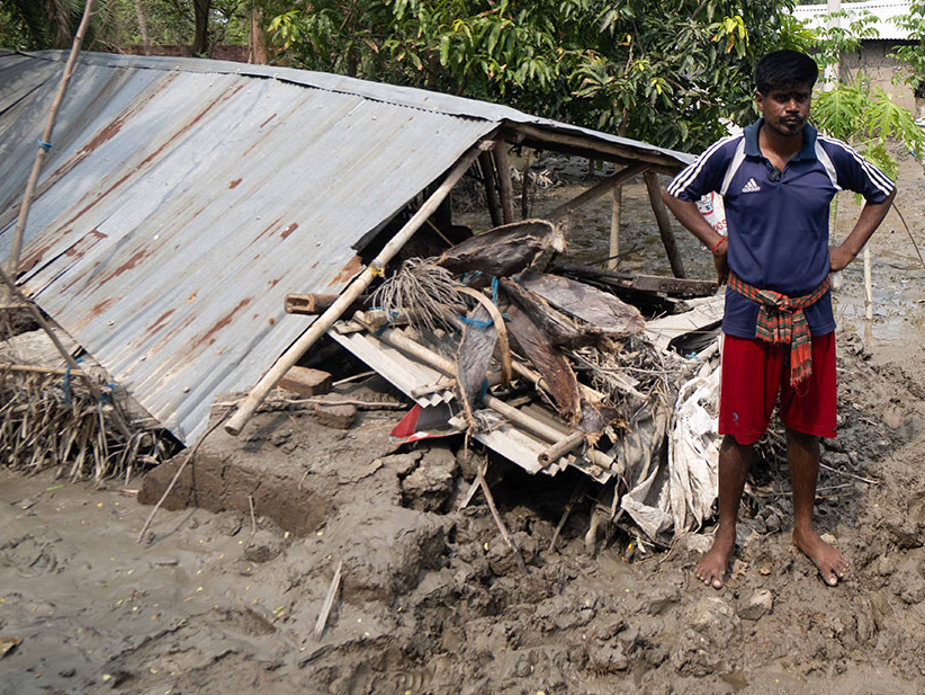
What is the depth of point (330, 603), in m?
3.01
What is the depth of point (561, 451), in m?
3.62
